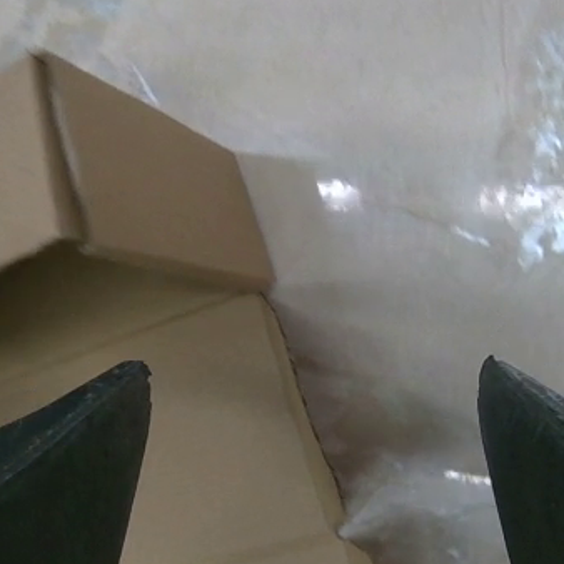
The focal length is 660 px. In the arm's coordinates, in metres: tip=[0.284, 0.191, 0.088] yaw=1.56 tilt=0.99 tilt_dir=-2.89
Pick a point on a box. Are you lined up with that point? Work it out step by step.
Box: pixel (49, 234)
Spot straight below the gripper: (394, 362)
Offset right in the picture ≈ -0.048 m
Offset up in the picture ≈ 0.029 m
Picture right, in the arm's axes = (cos(yaw), sin(yaw)) = (cos(1.56), sin(1.56)) = (0.011, 1.000)
Picture up, in the arm's axes = (-sin(yaw), cos(yaw)) = (-1.000, 0.011)
Move = offset right · picture right + offset up · picture up = -0.048 · (0.011, 1.000) + 0.029 · (-1.000, 0.011) = (-0.030, -0.048) m
Goal = tip + move = (0.284, 0.191) + (-0.030, -0.048) = (0.254, 0.143) m
Length of the move = √((-0.030)² + (-0.048)²) = 0.057 m
Lined up (within 0.02 m)? 0.057 ≥ 0.02, so no
